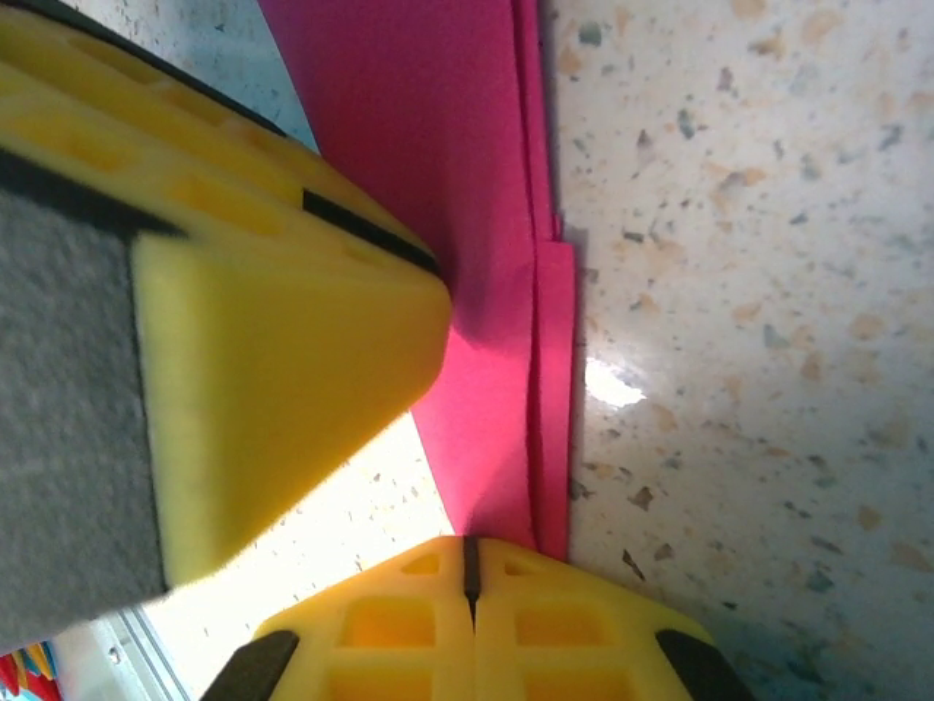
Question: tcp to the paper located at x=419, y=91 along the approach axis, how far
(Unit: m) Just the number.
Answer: 0.016

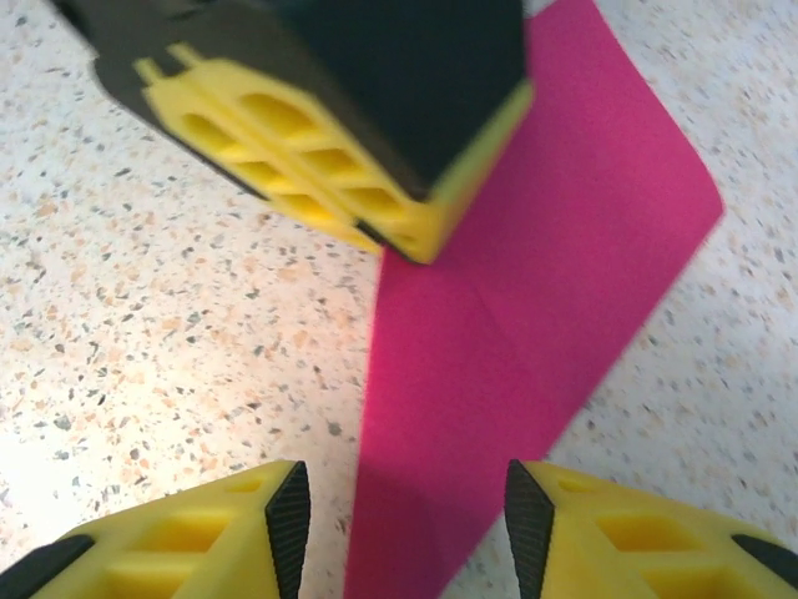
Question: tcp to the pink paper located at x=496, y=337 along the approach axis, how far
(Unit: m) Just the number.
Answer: 0.055

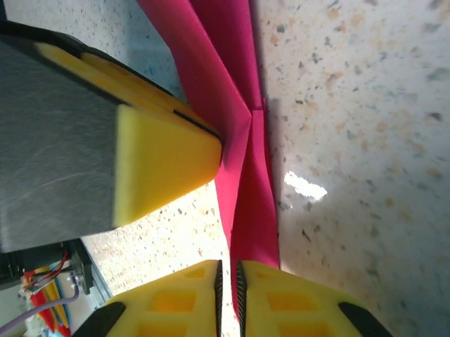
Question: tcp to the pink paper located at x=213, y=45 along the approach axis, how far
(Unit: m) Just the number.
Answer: 0.039

